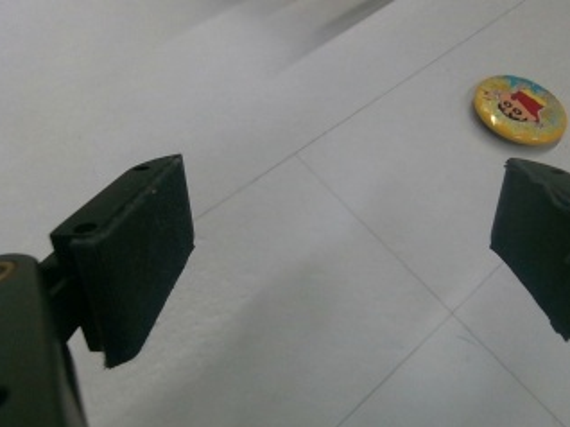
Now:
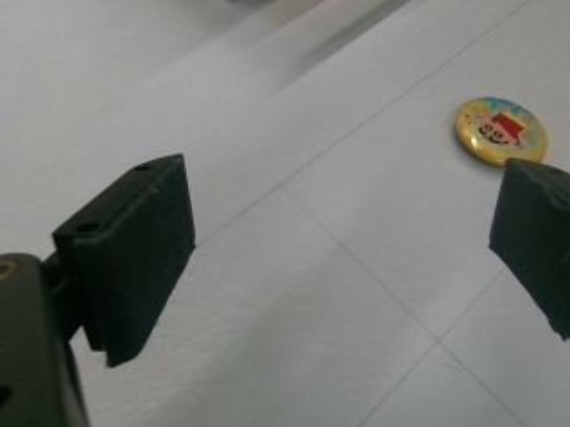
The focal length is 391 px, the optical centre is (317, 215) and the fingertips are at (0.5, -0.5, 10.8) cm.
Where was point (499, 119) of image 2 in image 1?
[519, 97]
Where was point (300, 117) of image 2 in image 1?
[315, 88]
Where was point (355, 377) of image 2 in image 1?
[367, 346]
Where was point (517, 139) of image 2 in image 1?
[536, 116]
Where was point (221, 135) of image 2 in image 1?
[234, 103]
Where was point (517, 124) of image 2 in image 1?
[536, 102]
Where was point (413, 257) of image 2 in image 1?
[428, 230]
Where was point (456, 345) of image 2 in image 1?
[470, 317]
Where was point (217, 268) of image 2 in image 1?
[228, 233]
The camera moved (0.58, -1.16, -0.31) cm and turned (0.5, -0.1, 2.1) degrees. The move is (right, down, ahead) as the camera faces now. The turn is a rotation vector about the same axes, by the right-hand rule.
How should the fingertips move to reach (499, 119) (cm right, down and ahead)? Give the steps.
Match in image 1: (519, 97)
Lens distortion: small
Corrected for the turn = (519, 97) rotated by (-0.5, 0.1, -2.1) degrees = (515, 93)
Disparity in y = 93 - 119 = -26 px
Pixels from centre = 93 - 215 = -122 px
Depth = (focal length * move down - pixels from centre * move ahead) / disparity = (391 * (-1.16) - (-122) * (-0.31)) / (-26) = (-453.56 - 37.82) / (-26) = -491.38 / (-26) = 18.9 cm
Right of the camera = (x - centre x) * depth / focal length = (499 - 317) * 18.9 / 391 = 8.8 cm
Down from the camera = (y - centre y) * depth / focal length = (119 - 215) * 18.9 / 391 = -4.6 cm
From the fingertips = (right, down, depth) - fingertips = (8.8, -4.6, 18.9) - (0.5, -0.5, 10.8) = (8.3, -4.1, 8.1) cm
Would closing now pinch that exact spot? no
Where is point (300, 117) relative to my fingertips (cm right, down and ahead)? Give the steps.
Match in image 1: (315, 88)
Lens distortion: small
Corrected for the turn = (315, 88) rotated by (-0.5, 0.1, -2.1) degrees = (311, 92)
Disparity in y = 92 - 117 = -25 px
Pixels from centre = 92 - 215 = -123 px
Depth = (focal length * move down - pixels from centre * move ahead) / disparity = (391 * (-1.16) - (-123) * (-0.31)) / (-25) = (-453.56 - 38.13) / (-25) = -491.69 / (-25) = 19.7 cm
Right of the camera = (x - centre x) * depth / focal length = (300 - 317) * 19.7 / 391 = -0.9 cm
Down from the camera = (y - centre y) * depth / focal length = (117 - 215) * 19.7 / 391 = -4.9 cm
From the fingertips = (right, down, depth) - fingertips = (-0.9, -4.9, 19.7) - (0.5, -0.5, 10.8) = (-1.4, -4.4, 8.9) cm
Would closing now pinch that exact spot? no
